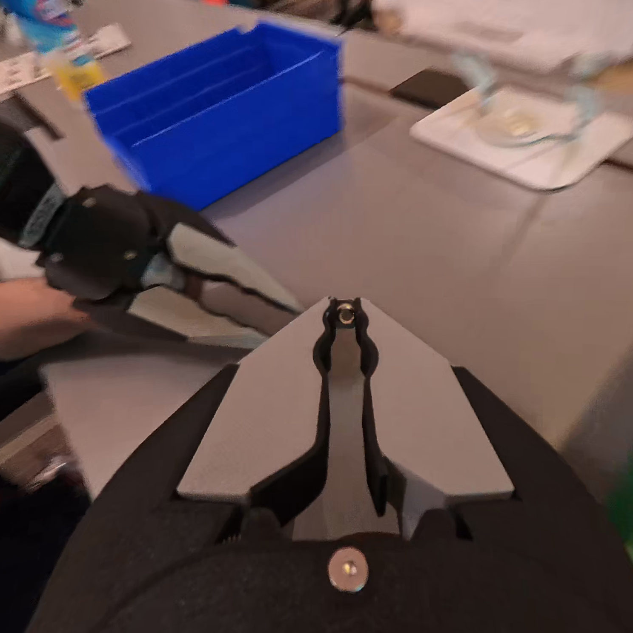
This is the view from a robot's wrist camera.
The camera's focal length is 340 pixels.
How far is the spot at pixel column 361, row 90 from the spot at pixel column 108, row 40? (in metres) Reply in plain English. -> Around 0.869 meters.
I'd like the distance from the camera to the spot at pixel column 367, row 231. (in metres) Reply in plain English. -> Looks like 0.383 meters.
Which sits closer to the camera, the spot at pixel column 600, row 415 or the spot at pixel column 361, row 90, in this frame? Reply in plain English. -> The spot at pixel column 600, row 415 is in front.
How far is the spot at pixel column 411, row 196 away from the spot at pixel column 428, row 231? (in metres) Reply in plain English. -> Somewhere around 0.064 meters.
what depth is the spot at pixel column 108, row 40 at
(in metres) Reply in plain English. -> About 1.042 meters.
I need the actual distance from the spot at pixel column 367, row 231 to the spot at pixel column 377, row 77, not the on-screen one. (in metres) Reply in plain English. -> roughly 0.387 meters
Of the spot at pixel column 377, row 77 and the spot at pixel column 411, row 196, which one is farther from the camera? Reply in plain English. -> The spot at pixel column 377, row 77 is more distant.
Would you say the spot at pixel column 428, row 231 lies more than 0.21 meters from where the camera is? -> Yes
